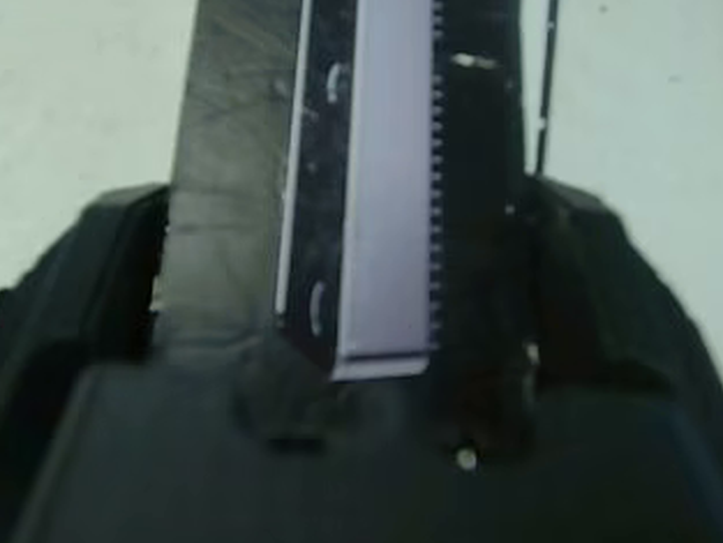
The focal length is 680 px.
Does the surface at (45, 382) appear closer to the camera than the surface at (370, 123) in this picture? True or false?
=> true
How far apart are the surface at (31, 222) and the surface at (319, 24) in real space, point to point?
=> 2.9 in
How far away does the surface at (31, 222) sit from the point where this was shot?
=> 5.4 in
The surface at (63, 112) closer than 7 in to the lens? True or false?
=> true
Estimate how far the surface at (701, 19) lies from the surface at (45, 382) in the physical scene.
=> 9.9 in
